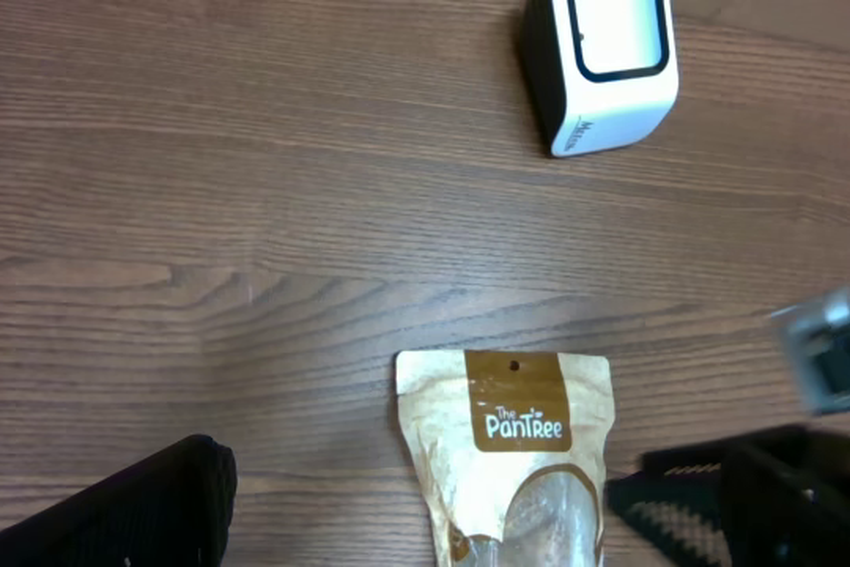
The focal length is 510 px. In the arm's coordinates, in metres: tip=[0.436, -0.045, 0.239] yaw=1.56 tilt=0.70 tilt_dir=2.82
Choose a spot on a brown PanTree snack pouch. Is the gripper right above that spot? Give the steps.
Brown PanTree snack pouch: at (506, 411)
Going straight down, the gripper lands at: (376, 413)
Error right in the picture ≈ 0.077 m
Error up in the picture ≈ 0.002 m
Picture right, in the arm's axes = (cos(yaw), sin(yaw)) = (cos(1.56), sin(1.56)) = (0.011, 1.000)
Picture up, in the arm's axes = (-sin(yaw), cos(yaw)) = (-1.000, 0.011)
Move = error right × picture right + error up × picture up = 0.077 × (0.011, 1.000) + 0.002 × (-1.000, 0.011) = (-0.001, 0.077) m
New position = tip + move = (0.436, -0.045) + (-0.001, 0.077) = (0.435, 0.032) m
Distance to move = √((-0.001)² + 0.077²) = 0.077 m
Lined up (within 0.02 m)? 0.077 ≥ 0.02, so no
